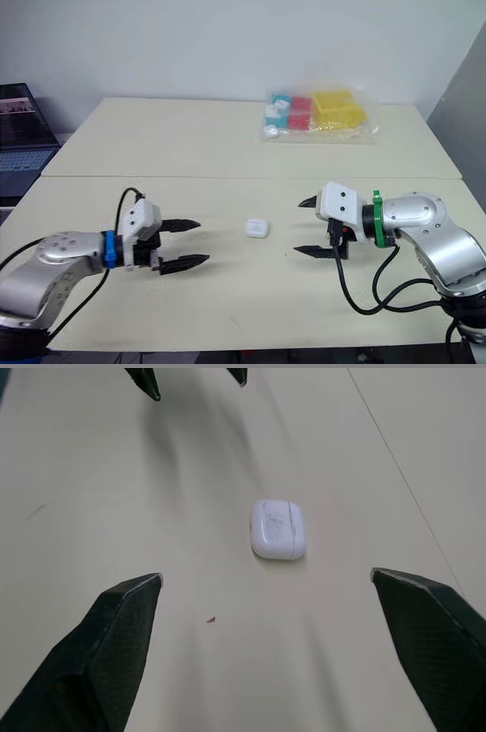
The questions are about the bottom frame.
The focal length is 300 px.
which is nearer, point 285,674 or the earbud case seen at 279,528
point 285,674

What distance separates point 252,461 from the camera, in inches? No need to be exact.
11

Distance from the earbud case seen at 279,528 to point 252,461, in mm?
85

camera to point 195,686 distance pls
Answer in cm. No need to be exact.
18

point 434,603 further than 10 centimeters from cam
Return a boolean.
false

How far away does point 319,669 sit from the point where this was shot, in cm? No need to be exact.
20

